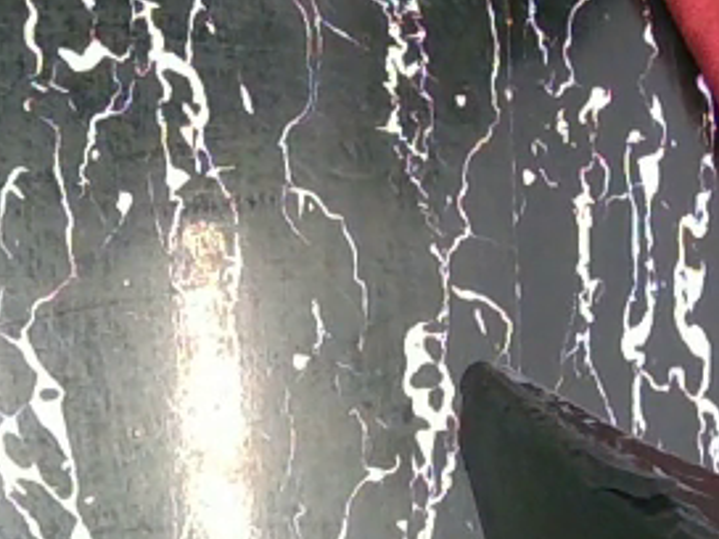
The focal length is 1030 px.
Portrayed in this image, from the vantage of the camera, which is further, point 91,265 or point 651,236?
point 651,236

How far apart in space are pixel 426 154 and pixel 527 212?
6.1 cm

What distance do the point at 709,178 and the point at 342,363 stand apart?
0.236 meters

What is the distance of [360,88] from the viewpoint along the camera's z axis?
1.272 ft

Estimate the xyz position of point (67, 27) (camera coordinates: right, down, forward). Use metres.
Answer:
(-0.091, -0.076, 0.311)

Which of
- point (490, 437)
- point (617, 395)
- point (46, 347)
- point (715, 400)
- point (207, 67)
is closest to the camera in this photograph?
point (490, 437)

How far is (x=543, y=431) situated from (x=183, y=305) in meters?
0.232

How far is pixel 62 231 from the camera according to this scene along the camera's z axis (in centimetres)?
31.3

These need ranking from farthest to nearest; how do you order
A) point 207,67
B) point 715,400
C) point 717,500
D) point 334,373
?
point 715,400, point 334,373, point 207,67, point 717,500

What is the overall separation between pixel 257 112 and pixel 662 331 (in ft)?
0.802

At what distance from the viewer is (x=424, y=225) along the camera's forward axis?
16.18 inches

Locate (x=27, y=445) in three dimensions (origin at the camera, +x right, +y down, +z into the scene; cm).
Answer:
(-10.2, 5.5, 30.8)

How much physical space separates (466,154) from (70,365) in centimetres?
18.6

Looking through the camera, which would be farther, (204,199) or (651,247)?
(651,247)

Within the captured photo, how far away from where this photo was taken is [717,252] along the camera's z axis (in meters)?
0.534

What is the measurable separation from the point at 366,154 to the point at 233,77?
0.209 ft

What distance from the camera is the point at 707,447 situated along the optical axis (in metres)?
0.536

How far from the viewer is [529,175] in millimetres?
448

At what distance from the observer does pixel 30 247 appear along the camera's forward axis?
0.306 metres

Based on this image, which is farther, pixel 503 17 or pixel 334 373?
pixel 503 17

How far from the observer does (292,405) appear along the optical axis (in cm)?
37.4

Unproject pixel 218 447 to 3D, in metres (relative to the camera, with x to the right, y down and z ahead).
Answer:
(-0.049, 0.061, 0.354)

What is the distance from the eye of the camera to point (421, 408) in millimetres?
414
